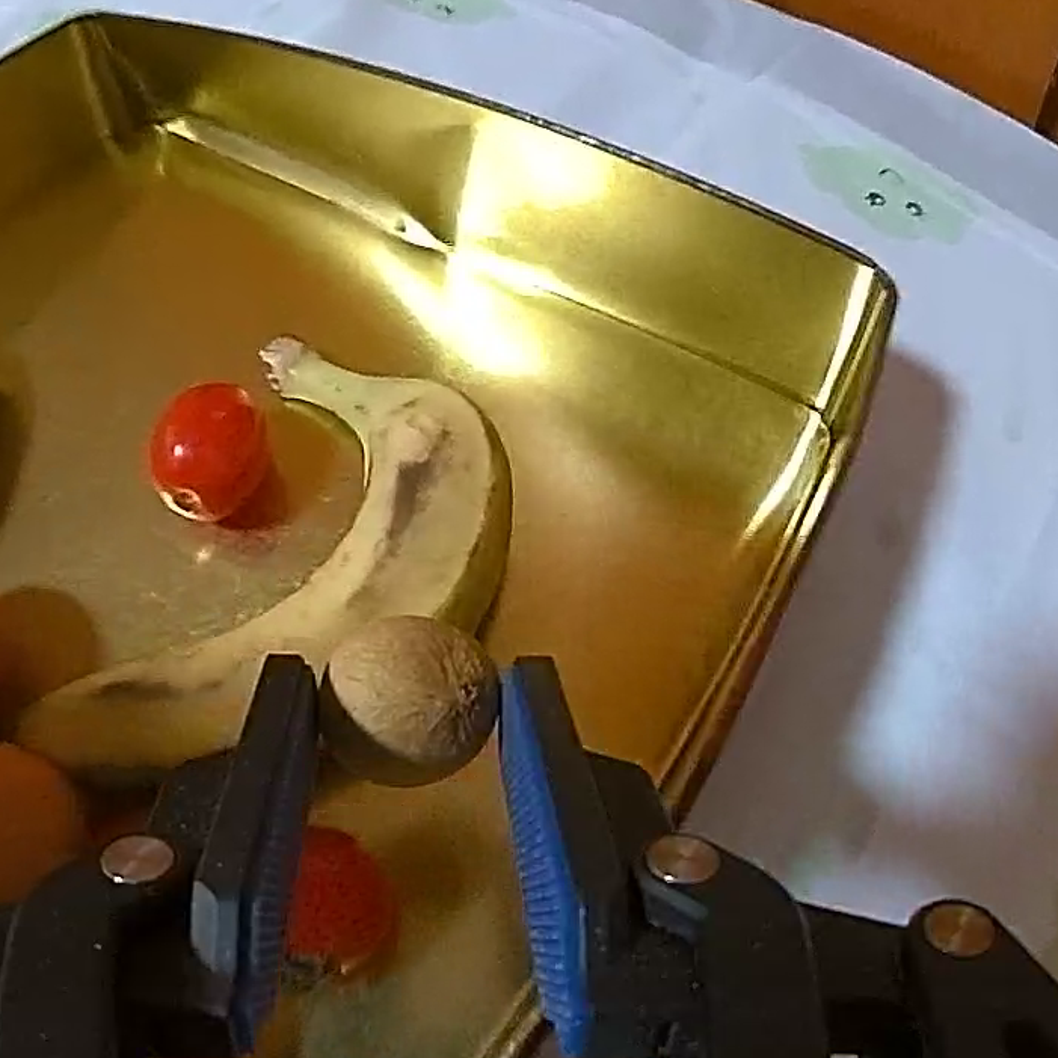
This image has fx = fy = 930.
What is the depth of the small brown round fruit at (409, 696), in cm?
12.2
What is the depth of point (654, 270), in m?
0.23
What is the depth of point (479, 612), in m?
0.18
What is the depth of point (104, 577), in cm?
20.7
